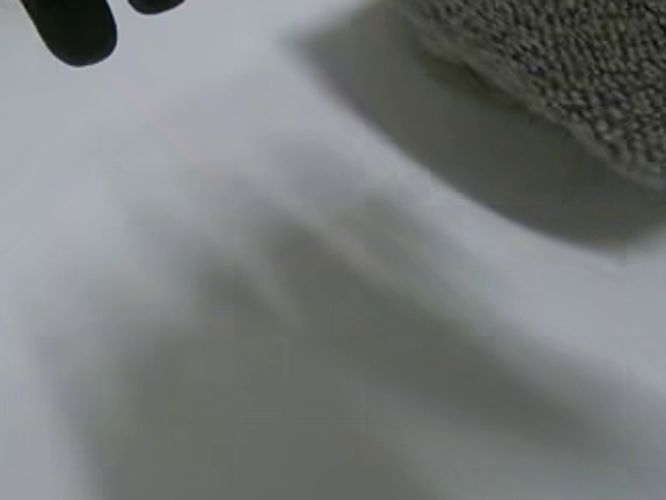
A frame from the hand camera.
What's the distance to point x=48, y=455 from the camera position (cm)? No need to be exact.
It's roughly 20 centimetres from the lens.
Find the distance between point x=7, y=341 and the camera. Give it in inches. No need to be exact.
That's 9 inches.
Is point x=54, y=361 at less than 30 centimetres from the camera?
yes
